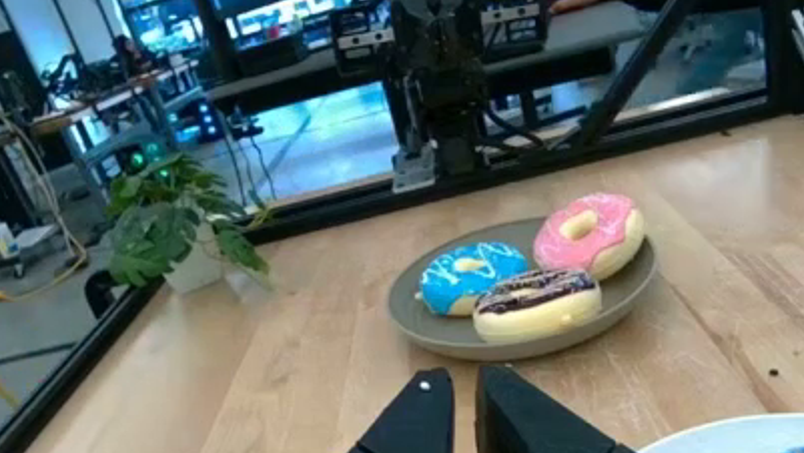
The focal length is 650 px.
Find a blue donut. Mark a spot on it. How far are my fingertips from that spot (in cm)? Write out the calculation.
Where the fingertips would meet: pixel (456, 382), depth ≈ 11.0 cm
Blue donut: pixel (482, 263), depth ≈ 47.6 cm
Forward = object depth − fingertip depth = 47.6 − 11.0 = 36.6 cm
Right of the fingertips ≈ 5.3 cm
Down from the fingertips ≈ -2.3 cm
Total distance = √(forward² + right² + down²) = √(36.6² + 5.3² + (-2.3)²) = 37.1 cm
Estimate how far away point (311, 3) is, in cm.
130.3
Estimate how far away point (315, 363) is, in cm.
49.3
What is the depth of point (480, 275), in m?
0.466
